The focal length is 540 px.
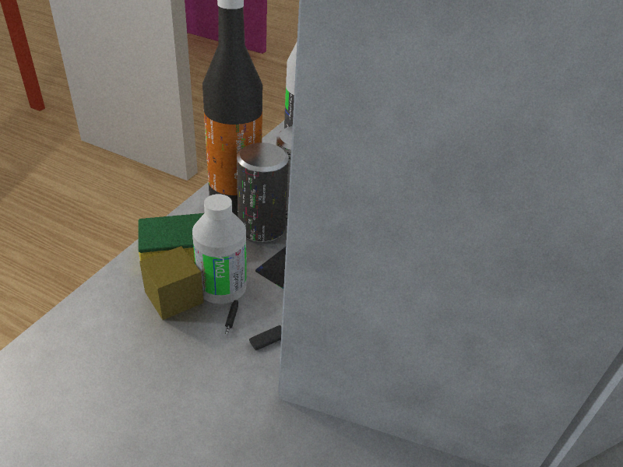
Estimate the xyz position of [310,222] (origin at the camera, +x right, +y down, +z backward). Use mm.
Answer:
(-1, -8, -403)

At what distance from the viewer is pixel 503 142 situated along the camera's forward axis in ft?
1.05

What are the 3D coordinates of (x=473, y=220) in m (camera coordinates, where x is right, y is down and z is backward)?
(0.107, -0.009, -0.359)

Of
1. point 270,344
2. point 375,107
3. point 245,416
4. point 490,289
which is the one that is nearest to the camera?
point 375,107

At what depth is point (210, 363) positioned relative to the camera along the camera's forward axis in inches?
23.08

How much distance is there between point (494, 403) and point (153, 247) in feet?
1.41

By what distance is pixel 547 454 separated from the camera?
1.578ft

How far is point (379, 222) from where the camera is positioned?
1.259 feet

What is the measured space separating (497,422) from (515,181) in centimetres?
24.6

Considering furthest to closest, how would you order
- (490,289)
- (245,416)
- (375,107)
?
(245,416), (490,289), (375,107)

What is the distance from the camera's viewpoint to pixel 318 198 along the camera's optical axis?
388 millimetres

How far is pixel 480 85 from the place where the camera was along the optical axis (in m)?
0.30

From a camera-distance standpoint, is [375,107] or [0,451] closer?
[375,107]

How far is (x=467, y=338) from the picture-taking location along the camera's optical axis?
0.43 m

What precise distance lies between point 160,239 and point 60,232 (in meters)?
1.45

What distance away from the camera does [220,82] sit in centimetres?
65.8

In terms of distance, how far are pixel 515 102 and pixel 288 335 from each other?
28.4 centimetres

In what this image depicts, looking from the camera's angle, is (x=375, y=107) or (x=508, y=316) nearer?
(x=375, y=107)

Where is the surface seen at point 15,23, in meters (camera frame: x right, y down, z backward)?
(-1.274, -0.903, -2.337)

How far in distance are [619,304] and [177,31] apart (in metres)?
1.81

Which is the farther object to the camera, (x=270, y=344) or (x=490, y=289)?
(x=270, y=344)

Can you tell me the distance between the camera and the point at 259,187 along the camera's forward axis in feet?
2.23

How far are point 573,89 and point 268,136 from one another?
71.2 centimetres
